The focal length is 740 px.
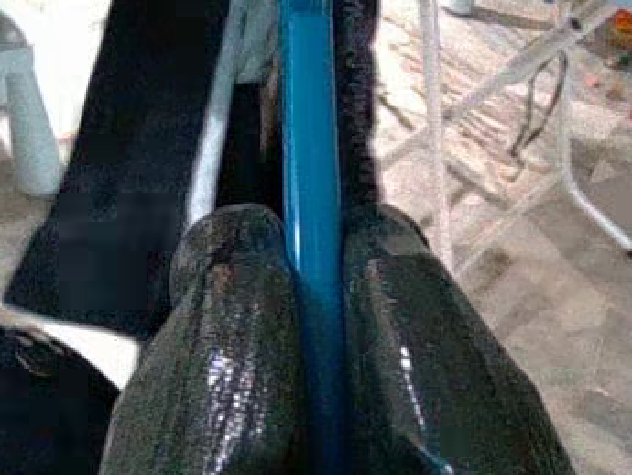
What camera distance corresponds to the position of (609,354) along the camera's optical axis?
1.210 metres

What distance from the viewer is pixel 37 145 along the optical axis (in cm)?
114.4

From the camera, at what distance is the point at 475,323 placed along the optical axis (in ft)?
0.227

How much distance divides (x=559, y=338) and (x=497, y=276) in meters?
0.143

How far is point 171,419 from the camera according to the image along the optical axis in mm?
61

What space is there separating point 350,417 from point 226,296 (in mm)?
17

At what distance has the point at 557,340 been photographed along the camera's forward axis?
1.210m

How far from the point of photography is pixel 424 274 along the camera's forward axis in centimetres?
7.4

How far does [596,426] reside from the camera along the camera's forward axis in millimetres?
1114

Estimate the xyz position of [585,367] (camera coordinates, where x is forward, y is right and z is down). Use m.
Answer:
(1.183, 0.420, 0.202)

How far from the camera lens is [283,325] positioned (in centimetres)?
7.0

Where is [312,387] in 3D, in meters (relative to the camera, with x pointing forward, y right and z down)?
(0.075, 0.000, 0.015)

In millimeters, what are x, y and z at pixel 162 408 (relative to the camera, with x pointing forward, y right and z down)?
(62, -13, 14)

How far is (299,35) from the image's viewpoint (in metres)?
0.100

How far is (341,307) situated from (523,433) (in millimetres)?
26
